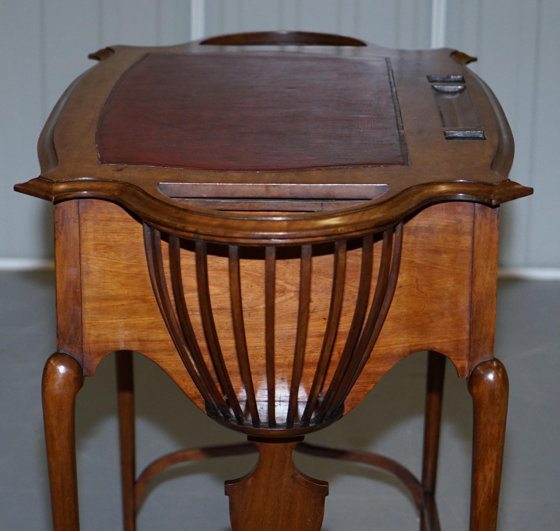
[request] Give me the range from the camera to the red leather writing surface at pixel column 254, row 112. A rough figure will do.
[reply] That's 129 cm.
[request] Does the gap between the lens and the slatted wooden basket exceed 69 cm?
[reply] Yes.
[request] How far into the scene is the sloped desk top, counting from the camera? A rough figure will do.
[reply] That's 122 cm.
